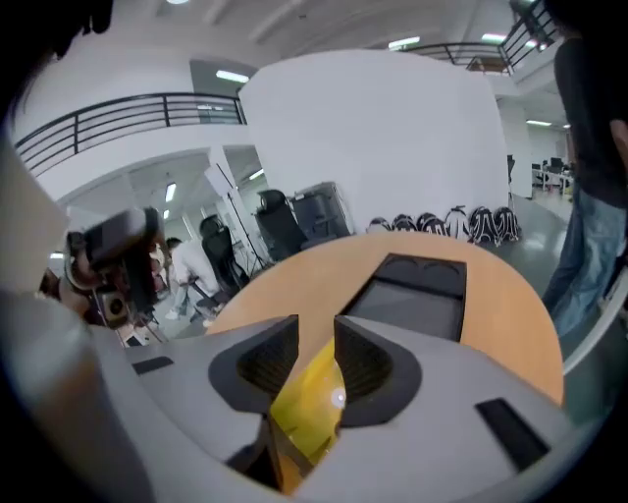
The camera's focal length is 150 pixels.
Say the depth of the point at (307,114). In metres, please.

1.897 metres

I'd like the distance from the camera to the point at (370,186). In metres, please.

2.005 metres

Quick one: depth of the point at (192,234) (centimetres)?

536.3 centimetres

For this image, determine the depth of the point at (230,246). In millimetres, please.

1492 millimetres

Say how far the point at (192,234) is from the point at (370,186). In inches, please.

276.9 inches

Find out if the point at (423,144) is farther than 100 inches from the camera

no

